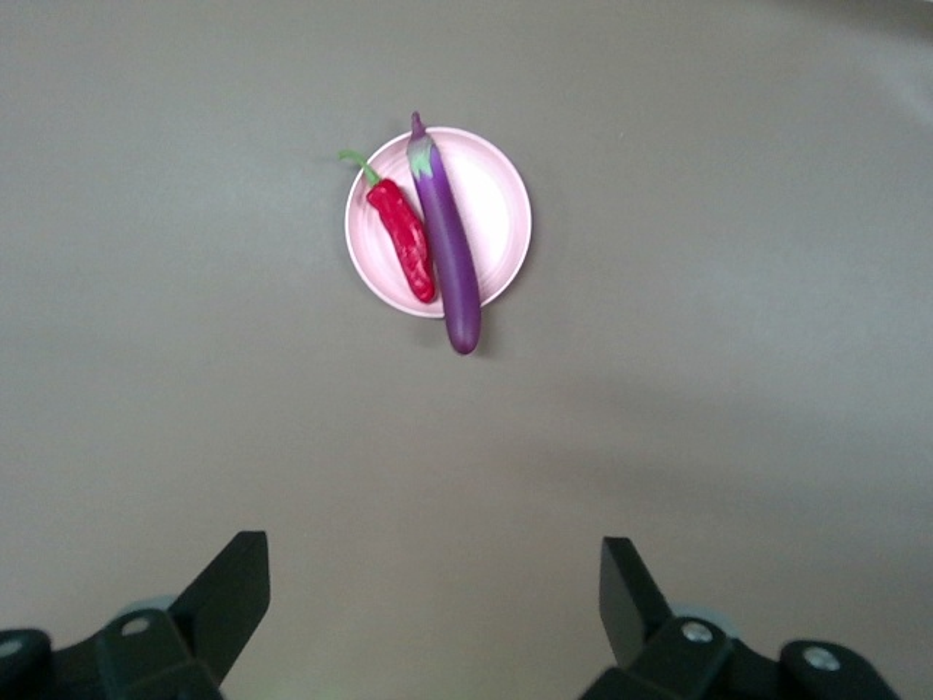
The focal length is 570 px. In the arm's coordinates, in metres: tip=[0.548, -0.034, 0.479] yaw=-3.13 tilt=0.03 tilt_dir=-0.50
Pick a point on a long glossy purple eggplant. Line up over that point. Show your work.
Long glossy purple eggplant: pixel (455, 266)
Spot straight below the gripper: (473, 379)
Gap right in the picture ≈ -0.014 m
Gap up in the picture ≈ 0.123 m
Picture right, in the arm's axes = (cos(yaw), sin(yaw)) = (cos(-3.13), sin(-3.13)) = (-1.000, -0.012)
Picture up, in the arm's axes = (-sin(yaw), cos(yaw)) = (0.012, -1.000)
Move = gap right × picture right + gap up × picture up = -0.014 × (-1.000, -0.012) + 0.123 × (0.012, -1.000) = (0.015, -0.123) m
New position = tip + move = (0.548, -0.034) + (0.015, -0.123) = (0.563, -0.157) m
Distance to move = √(0.015² + (-0.123)²) = 0.124 m
Lined up before the move (within 0.02 m)? 0.124 ≥ 0.02, so no
